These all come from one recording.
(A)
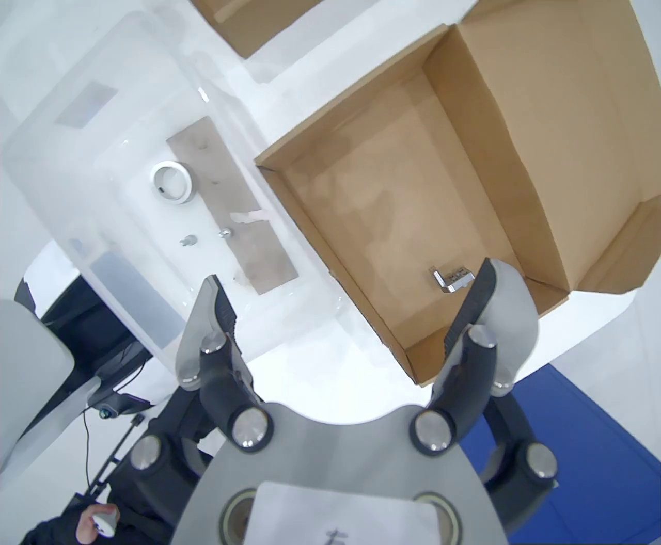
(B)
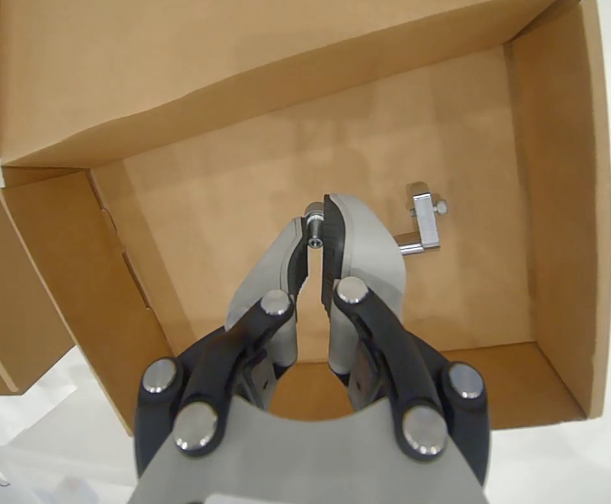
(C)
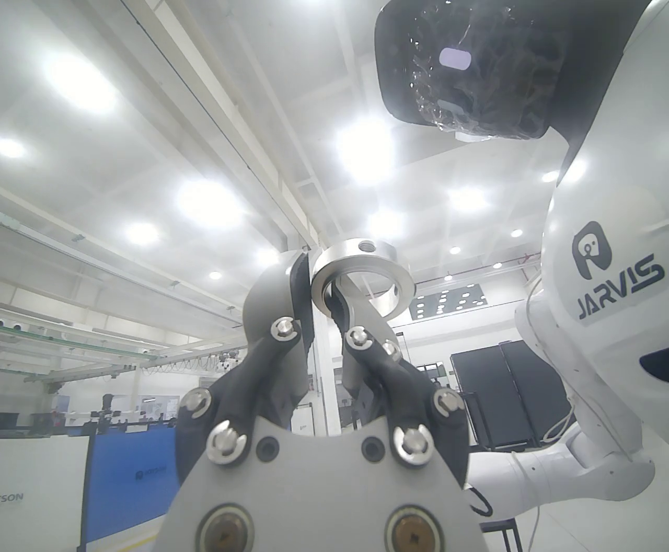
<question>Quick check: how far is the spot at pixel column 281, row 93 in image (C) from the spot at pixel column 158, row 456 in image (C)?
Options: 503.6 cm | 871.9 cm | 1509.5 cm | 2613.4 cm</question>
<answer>503.6 cm</answer>
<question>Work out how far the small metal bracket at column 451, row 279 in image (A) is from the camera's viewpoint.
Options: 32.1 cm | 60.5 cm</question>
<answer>32.1 cm</answer>
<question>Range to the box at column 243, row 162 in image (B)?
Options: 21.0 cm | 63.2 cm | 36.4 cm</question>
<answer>21.0 cm</answer>
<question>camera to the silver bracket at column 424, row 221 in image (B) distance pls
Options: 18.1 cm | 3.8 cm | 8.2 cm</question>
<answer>18.1 cm</answer>
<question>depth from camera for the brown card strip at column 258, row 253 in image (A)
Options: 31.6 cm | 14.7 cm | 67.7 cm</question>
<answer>31.6 cm</answer>
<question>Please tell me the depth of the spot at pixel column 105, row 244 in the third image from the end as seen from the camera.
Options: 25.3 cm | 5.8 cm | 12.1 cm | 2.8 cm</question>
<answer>25.3 cm</answer>
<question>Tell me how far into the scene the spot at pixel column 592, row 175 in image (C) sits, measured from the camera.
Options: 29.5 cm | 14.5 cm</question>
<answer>14.5 cm</answer>
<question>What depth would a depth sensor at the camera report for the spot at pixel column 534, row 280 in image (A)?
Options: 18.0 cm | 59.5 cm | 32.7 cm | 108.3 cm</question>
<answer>32.7 cm</answer>
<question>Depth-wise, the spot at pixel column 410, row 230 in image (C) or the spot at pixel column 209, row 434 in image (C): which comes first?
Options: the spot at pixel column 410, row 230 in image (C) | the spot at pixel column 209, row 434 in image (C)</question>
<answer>the spot at pixel column 209, row 434 in image (C)</answer>
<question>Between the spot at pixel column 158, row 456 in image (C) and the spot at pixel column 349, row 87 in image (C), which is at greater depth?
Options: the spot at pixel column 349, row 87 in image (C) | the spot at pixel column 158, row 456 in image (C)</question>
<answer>the spot at pixel column 349, row 87 in image (C)</answer>
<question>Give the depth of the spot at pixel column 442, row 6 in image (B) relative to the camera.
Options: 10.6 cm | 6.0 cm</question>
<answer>10.6 cm</answer>
